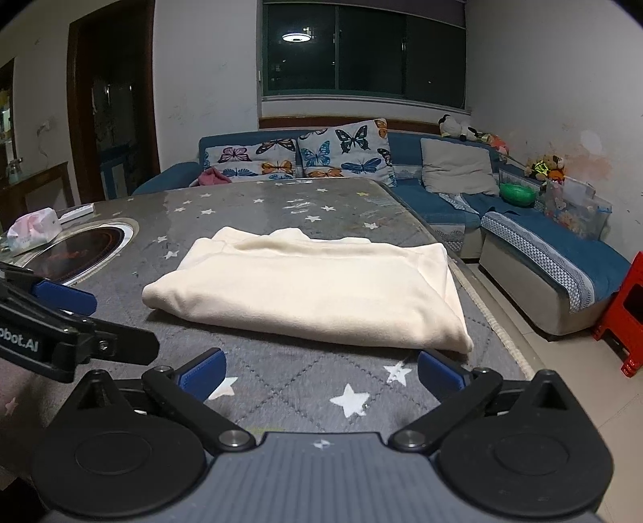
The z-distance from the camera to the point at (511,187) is 5.5 ft.
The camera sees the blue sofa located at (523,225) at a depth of 4.3 ft.
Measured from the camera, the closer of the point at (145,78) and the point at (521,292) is the point at (521,292).
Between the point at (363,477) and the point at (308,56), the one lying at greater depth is the point at (308,56).
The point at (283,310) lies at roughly 0.7 ft from the camera.
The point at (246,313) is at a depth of 0.7 ft.
